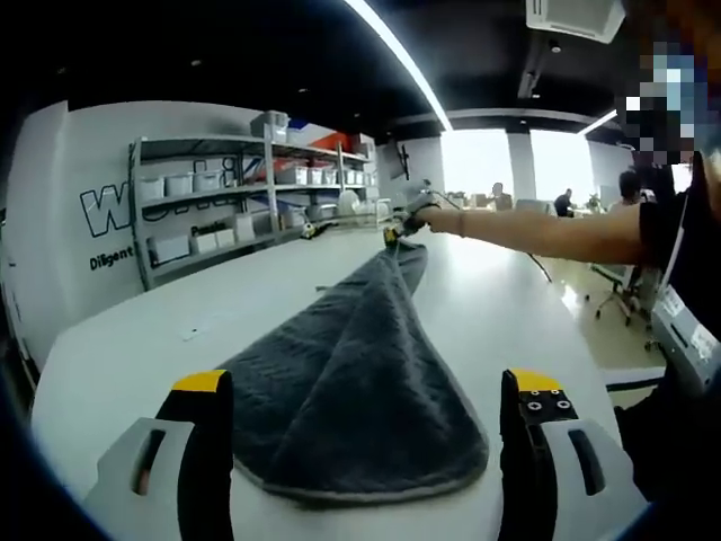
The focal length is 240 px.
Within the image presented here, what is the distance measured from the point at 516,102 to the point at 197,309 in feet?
19.164

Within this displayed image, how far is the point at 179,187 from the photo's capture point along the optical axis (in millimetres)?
1623

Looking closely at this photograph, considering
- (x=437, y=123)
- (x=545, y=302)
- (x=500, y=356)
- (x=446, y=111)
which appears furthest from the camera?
(x=437, y=123)

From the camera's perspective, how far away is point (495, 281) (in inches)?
17.45

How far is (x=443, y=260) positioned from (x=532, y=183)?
598.9 centimetres

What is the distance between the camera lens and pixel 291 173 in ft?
9.423

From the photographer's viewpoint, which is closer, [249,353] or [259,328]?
[249,353]

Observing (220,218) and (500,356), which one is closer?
(500,356)

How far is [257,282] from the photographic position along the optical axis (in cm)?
60.9

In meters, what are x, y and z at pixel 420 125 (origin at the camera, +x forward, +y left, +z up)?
(5.458, -1.499, 3.859)

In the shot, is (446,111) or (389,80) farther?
(446,111)

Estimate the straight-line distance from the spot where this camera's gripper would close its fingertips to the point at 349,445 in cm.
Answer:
8.3

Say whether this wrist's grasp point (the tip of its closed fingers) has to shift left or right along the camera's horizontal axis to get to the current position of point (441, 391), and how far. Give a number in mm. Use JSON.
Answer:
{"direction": "right", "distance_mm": 72}

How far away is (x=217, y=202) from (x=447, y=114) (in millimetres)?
5103

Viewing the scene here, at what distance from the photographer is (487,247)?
2.395 feet

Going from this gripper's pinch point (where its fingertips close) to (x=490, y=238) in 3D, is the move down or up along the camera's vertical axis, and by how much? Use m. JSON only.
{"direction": "up", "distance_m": 0.118}

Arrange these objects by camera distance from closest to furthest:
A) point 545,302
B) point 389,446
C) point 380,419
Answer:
point 389,446 < point 380,419 < point 545,302

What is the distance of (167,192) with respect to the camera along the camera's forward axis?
1.551 metres

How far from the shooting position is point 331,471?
11.9 centimetres

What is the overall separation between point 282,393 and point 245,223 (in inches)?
103.52

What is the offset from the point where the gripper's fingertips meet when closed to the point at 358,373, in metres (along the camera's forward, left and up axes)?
(0.102, 0.004, -0.055)

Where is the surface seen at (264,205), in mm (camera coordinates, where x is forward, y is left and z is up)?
(2991, 1382, 874)

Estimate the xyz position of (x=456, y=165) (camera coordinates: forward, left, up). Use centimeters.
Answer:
(561.8, -245.6, 278.6)

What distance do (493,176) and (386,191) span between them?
9.444 ft

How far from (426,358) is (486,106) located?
229.96 inches

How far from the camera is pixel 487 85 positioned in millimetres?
2954

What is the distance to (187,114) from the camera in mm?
1773
